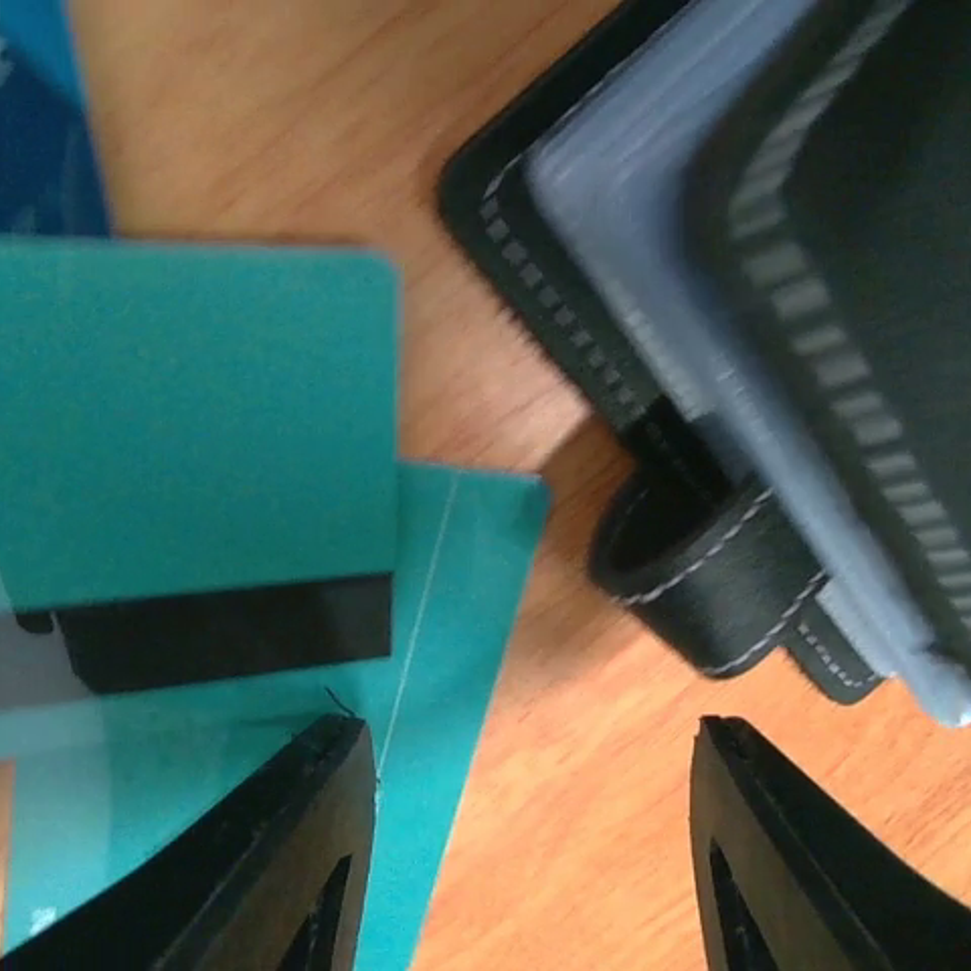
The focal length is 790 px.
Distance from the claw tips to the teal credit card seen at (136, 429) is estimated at 5.8 centimetres.
